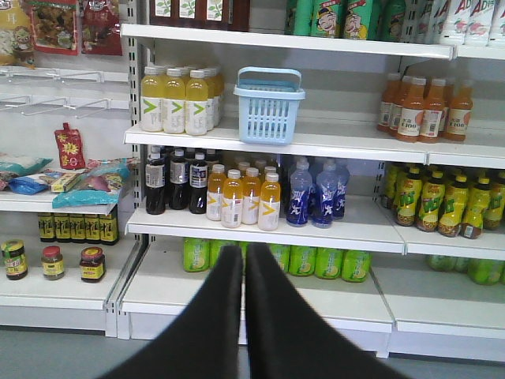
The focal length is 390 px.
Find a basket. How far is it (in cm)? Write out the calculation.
Pixel: (268, 106)
Endpoints: (238, 104), (298, 107)
Span in pixels = sqrt((298 - 238)^2 + (107 - 104)^2) = 60 px
Real span ≈ 16.5 cm
Distance from the camera = focal length * real span / span in pixels = 390 * 16.5 / 60 = 107.2 cm
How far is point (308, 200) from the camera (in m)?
1.306
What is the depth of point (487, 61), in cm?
136.3
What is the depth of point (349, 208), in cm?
144.0
